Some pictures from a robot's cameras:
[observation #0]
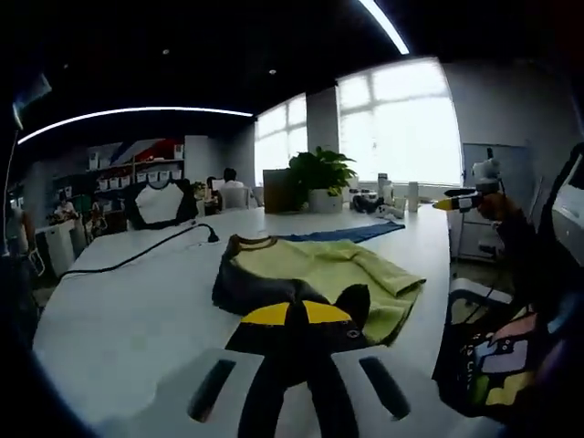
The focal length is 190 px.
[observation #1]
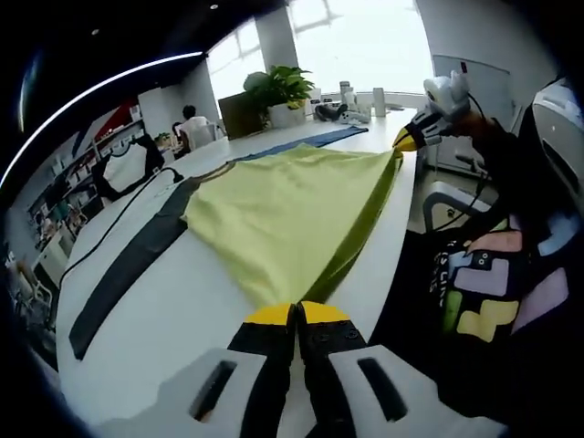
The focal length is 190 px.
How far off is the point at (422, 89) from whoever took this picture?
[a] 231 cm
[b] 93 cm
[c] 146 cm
c
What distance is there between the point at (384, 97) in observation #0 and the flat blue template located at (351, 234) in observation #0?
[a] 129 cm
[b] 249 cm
b
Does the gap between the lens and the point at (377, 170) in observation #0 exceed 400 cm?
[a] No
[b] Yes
a
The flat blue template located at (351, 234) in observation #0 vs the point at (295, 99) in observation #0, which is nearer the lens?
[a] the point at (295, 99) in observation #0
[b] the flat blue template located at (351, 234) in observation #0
b
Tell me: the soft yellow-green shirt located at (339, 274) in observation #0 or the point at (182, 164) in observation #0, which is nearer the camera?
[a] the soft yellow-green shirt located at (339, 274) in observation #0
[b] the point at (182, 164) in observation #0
a
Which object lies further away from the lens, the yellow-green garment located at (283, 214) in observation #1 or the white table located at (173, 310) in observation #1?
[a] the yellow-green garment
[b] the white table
a
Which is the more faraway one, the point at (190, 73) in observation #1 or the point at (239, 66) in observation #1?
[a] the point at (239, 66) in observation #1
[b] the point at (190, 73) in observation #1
b
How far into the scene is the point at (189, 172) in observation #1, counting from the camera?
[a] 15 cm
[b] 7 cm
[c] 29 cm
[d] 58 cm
d
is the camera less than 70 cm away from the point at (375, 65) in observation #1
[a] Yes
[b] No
b
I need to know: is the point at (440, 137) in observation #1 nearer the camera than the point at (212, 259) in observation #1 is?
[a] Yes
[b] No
b
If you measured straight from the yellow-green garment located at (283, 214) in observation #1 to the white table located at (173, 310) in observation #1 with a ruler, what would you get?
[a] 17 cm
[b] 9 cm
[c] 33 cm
a
